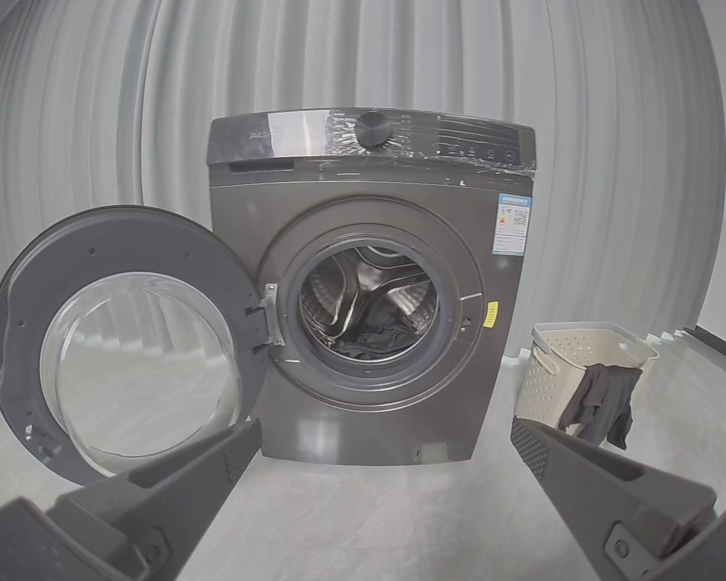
From the camera, how far is the spot at pixel (x=565, y=165)? Tell me briefly.

About 88.0 centimetres from the camera.

distance from camera to the spot at pixel (x=576, y=320)? Tell me briefly.

I'd say 109.3 centimetres.

Which is the more distant of the spot at pixel (x=607, y=292) and the spot at pixel (x=381, y=97)? Tell me briefly.

Farther: the spot at pixel (x=607, y=292)

I need to know which is nearer the camera, the spot at pixel (x=536, y=127) or the spot at pixel (x=229, y=365). Tell me briefly.

The spot at pixel (x=229, y=365) is nearer the lens.

distance camera the spot at pixel (x=569, y=96)
Tell me briefly.

Maybe 76.3 centimetres.

